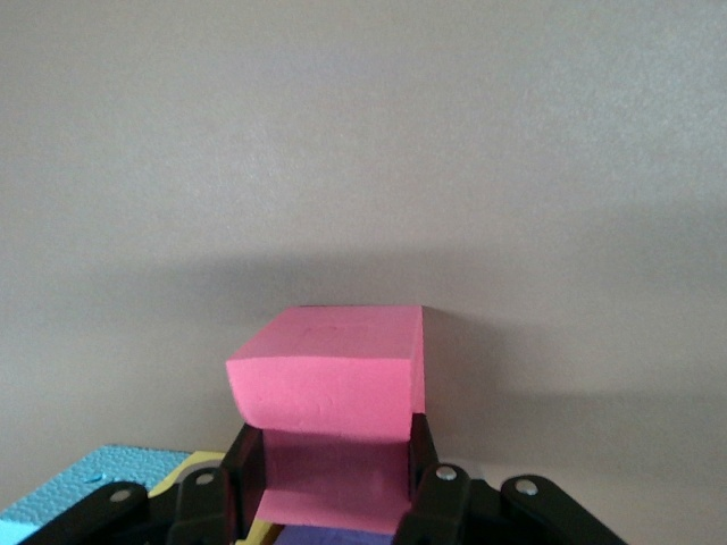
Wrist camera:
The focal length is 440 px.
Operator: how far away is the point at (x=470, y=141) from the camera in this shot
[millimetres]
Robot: Depth: 169 millimetres.
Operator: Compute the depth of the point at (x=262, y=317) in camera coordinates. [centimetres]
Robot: 20.5 centimetres from the camera.
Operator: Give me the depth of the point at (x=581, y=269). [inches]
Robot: Approximately 6.6 inches.
